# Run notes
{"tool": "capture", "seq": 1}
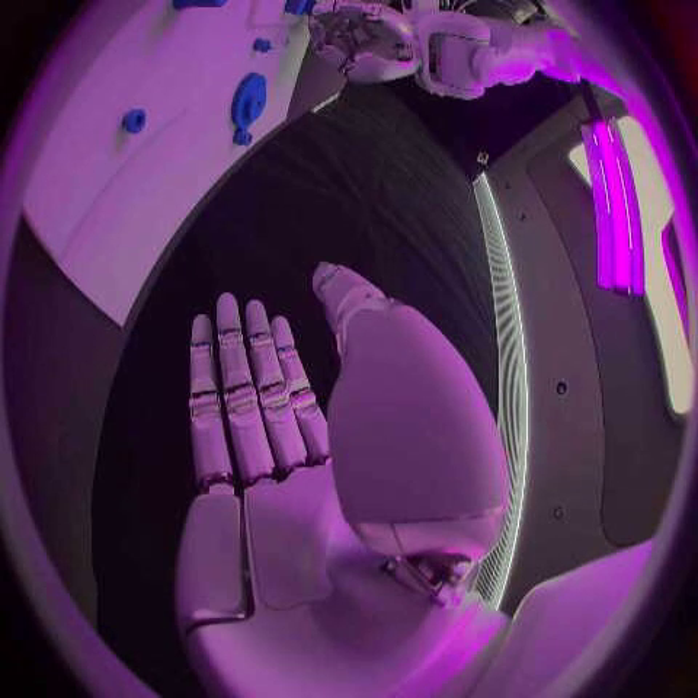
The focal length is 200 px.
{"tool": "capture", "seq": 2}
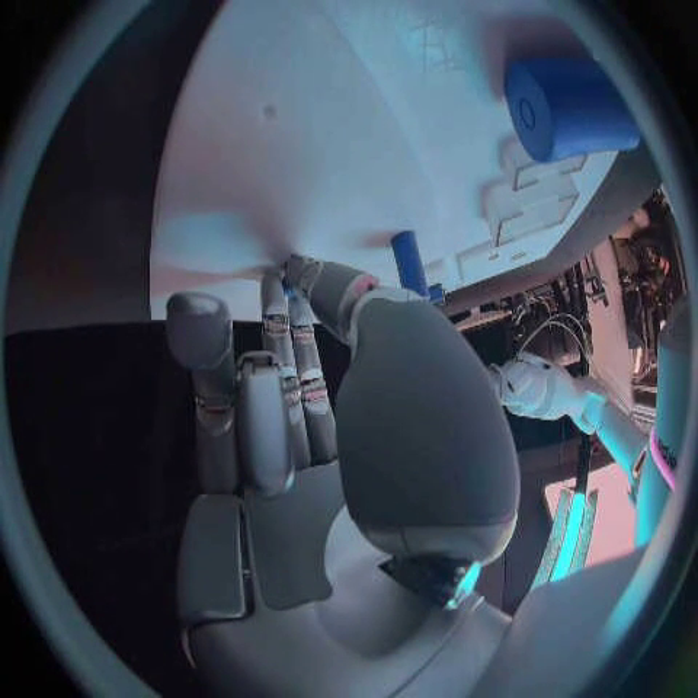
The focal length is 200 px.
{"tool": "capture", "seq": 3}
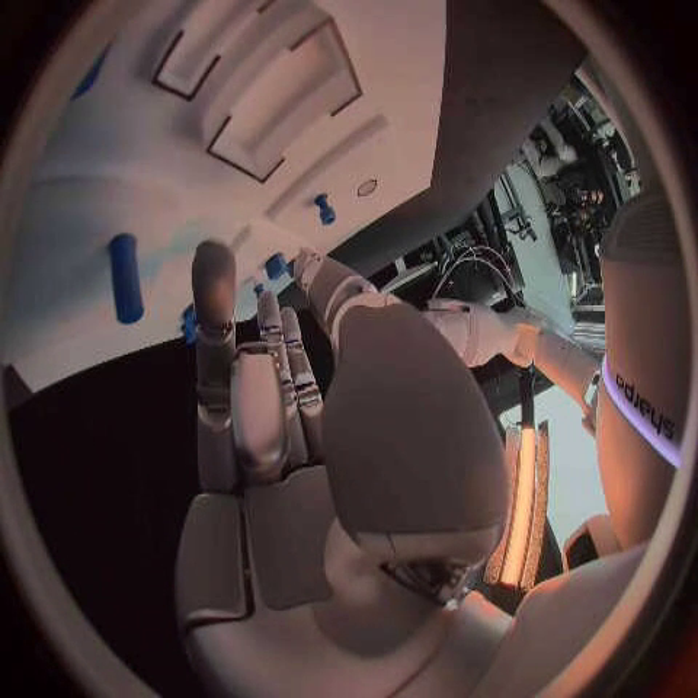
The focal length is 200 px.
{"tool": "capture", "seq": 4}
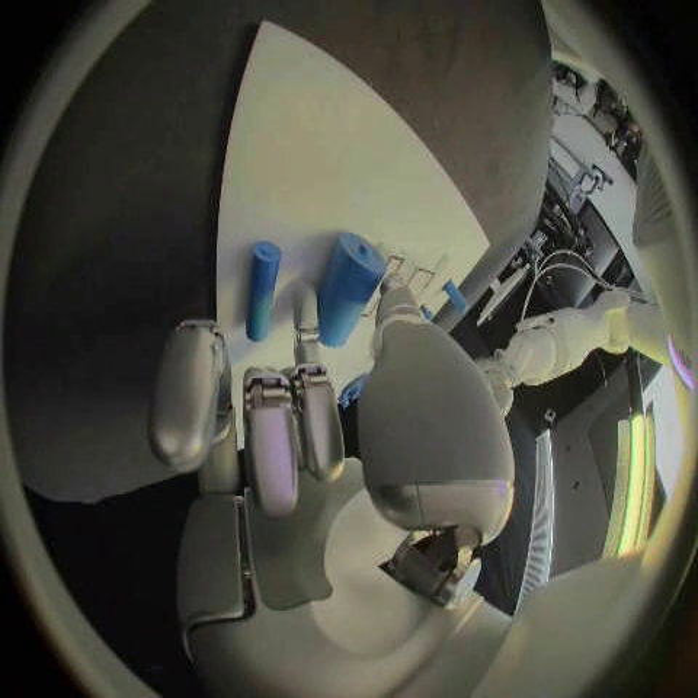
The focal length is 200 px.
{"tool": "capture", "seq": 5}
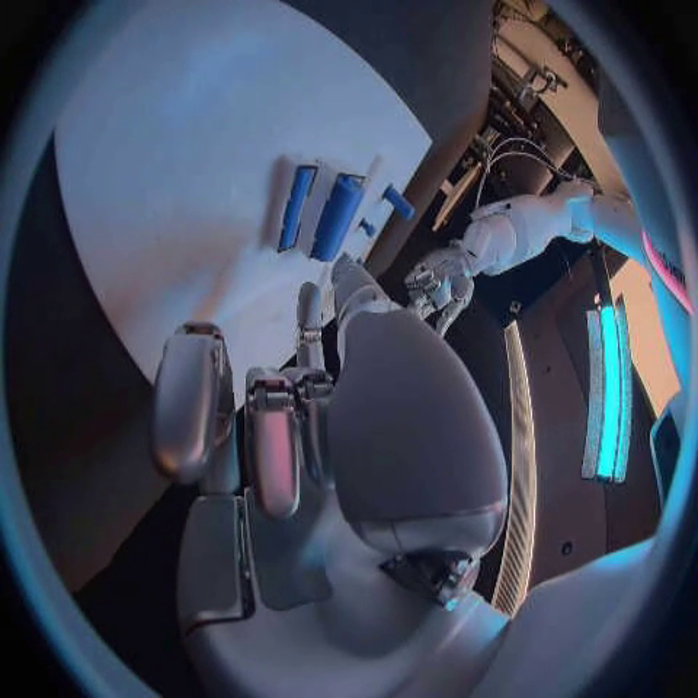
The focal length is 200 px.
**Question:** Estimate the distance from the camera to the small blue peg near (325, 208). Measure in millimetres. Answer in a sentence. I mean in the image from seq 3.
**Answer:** The small blue peg near (325, 208) lies at roughly 147mm from the camera.

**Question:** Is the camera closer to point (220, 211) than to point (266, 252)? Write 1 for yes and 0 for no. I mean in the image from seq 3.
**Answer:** 1

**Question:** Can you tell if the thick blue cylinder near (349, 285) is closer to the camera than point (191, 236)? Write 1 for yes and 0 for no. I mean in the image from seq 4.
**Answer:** 0

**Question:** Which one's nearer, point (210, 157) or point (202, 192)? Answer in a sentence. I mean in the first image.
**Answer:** Out of point (210, 157) and point (202, 192), closest to the camera is point (210, 157).

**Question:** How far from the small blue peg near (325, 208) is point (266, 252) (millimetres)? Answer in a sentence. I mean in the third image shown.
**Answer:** distance from point (266, 252) to the small blue peg near (325, 208) is roughly 77mm

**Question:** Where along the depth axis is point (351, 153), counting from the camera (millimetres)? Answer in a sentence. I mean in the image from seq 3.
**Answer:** The range from the camera to point (351, 153) is 117mm.

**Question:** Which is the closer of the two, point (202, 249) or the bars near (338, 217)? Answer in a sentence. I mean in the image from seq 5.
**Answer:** Of point (202, 249) and the bars near (338, 217), the shallower in depth is point (202, 249).

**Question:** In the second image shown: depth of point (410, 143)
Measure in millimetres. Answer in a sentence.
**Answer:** Measured from the camera, point (410, 143) is 63mm away.

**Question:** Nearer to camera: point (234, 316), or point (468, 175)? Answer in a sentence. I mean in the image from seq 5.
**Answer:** Between point (234, 316) and point (468, 175), the one more in the foreground is point (234, 316).

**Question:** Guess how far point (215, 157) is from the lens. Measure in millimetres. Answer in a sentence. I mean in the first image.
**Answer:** The distance between the lens and point (215, 157) is 159mm.

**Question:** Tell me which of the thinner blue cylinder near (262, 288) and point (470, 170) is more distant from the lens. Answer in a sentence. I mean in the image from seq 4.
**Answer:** Measured from the camera, the farther of the thinner blue cylinder near (262, 288) and point (470, 170) is point (470, 170).

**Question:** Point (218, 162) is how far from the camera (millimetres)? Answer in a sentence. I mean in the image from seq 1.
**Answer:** The distance between the lens and point (218, 162) is 169mm.

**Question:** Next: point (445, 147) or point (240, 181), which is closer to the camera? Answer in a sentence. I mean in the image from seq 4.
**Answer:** Of point (445, 147) and point (240, 181), the camera is closer to point (240, 181).

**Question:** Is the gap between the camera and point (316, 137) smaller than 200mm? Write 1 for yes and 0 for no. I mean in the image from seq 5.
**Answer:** 1

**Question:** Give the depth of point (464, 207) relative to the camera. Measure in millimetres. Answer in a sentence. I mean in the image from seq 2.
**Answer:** Point (464, 207) lies at roughly 105mm from the camera.

